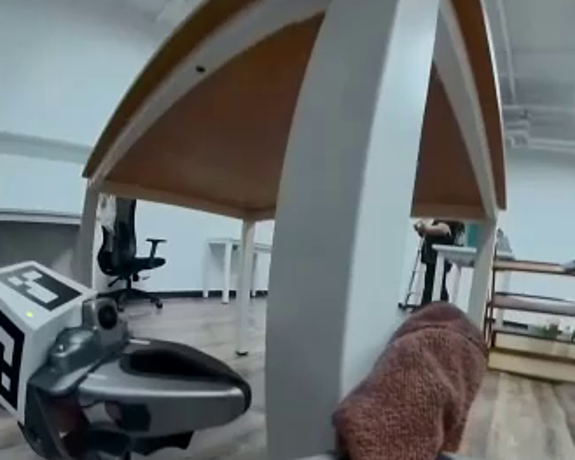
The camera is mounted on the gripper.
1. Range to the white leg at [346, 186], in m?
about 0.109 metres
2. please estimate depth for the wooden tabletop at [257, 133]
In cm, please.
about 59.7 centimetres
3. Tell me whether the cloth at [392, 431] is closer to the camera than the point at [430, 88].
yes
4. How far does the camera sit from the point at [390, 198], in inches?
about 4.5 inches
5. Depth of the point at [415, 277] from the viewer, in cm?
about 393.8 centimetres
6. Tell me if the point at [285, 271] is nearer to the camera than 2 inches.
no
